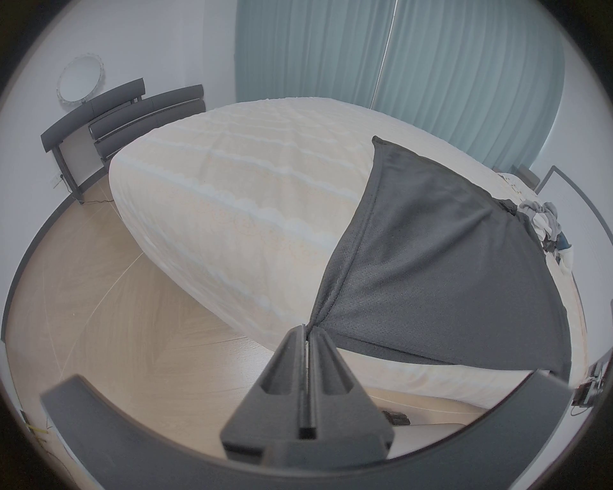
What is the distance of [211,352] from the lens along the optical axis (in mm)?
388

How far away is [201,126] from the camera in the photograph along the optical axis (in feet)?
0.957

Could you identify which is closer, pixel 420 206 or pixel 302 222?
pixel 302 222

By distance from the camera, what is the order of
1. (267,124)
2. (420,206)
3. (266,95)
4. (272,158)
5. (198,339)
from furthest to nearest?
(266,95)
(198,339)
(267,124)
(272,158)
(420,206)

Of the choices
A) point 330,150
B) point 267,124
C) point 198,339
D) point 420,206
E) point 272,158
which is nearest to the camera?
point 420,206

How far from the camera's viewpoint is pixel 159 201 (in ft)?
0.505

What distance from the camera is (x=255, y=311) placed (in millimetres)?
155

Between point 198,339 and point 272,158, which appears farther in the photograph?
point 198,339

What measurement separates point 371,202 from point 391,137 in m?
0.414

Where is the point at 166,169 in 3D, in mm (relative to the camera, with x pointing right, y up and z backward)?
(-195, 106, -176)

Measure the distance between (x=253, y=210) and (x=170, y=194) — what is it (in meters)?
0.113

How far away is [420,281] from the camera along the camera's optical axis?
4.45 inches

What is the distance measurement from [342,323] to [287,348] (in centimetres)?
4.4

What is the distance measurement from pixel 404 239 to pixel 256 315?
6.38 inches

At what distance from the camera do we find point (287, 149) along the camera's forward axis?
0.233m

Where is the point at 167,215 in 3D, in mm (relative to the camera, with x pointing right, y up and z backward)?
(-155, 33, -151)

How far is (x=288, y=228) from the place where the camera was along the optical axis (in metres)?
0.139

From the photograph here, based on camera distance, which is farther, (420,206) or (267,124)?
(267,124)

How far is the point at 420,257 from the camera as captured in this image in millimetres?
124

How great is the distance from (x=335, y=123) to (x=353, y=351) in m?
0.497

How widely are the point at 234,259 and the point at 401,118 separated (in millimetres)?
1759

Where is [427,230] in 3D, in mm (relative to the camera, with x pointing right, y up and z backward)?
(125, 15, -147)

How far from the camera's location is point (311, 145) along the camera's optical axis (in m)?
0.259
